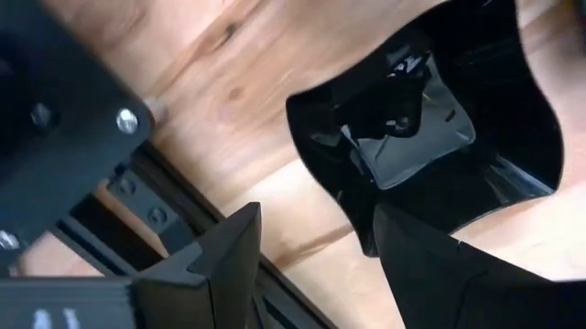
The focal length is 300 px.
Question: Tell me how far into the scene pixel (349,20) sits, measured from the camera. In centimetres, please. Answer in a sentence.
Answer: Pixel (349,20) is at a depth of 13.0 cm.

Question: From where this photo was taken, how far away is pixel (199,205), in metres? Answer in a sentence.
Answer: The camera sees pixel (199,205) at a depth of 0.161 m.

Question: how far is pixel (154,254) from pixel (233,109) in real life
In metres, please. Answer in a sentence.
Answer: Pixel (233,109) and pixel (154,254) are 0.098 m apart.

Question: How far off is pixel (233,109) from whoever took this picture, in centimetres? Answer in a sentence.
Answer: From the lens, pixel (233,109) is about 14.8 cm away.

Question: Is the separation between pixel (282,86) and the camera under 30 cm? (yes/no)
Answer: yes

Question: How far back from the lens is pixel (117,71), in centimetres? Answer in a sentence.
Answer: Pixel (117,71) lies at roughly 14.1 cm from the camera.

